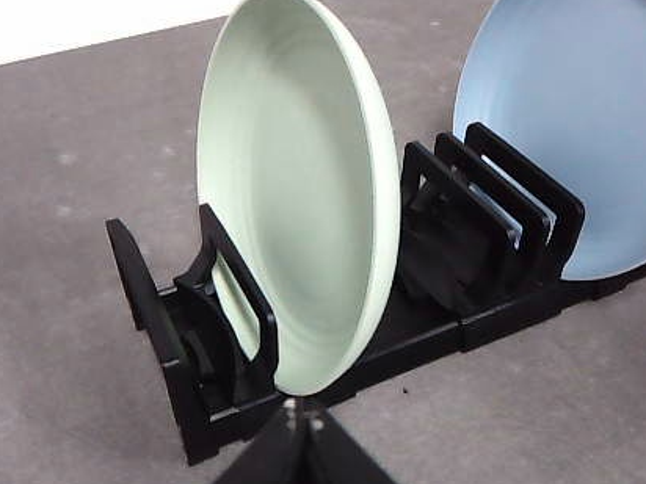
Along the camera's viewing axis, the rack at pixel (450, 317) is 41 cm out.
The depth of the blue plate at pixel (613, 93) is 44 cm.
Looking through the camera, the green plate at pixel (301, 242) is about 38 cm away.
